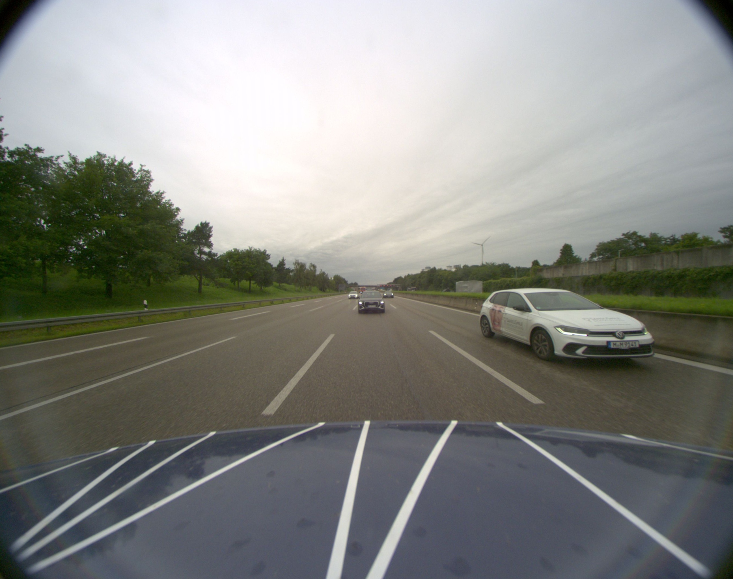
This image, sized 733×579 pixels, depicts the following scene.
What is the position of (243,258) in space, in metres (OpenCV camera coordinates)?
(-24.63, -6.66, 50.86)

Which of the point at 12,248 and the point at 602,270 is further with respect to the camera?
the point at 602,270

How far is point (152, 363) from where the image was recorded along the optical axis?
6528 millimetres

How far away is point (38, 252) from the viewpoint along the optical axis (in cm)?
1518

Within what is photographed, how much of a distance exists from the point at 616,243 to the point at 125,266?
81703mm

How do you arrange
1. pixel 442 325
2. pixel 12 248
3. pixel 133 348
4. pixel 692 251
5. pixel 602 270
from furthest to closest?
1. pixel 602 270
2. pixel 692 251
3. pixel 12 248
4. pixel 442 325
5. pixel 133 348

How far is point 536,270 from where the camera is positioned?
55.6 metres

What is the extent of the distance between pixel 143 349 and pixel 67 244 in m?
17.8

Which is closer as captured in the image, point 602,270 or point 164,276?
point 164,276

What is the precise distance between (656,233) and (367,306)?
68.6m

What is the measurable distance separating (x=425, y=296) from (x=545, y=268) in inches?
1462

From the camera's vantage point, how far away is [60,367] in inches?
251

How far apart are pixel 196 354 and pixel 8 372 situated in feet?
12.6

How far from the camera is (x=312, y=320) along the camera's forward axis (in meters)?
14.7

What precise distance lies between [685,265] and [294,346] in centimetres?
4424

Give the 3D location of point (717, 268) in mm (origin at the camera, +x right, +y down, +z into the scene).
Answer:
(35313, -2395, 26001)

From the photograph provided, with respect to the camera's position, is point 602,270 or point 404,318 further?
point 602,270

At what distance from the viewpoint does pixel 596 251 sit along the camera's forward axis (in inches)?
2274

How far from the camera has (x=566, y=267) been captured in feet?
155

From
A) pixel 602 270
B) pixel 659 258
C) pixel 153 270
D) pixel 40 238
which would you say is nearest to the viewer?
pixel 40 238

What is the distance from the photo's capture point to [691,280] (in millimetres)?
28209

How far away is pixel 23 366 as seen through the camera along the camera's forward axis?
258 inches

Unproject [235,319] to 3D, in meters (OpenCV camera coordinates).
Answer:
(-8.46, 1.75, 16.44)
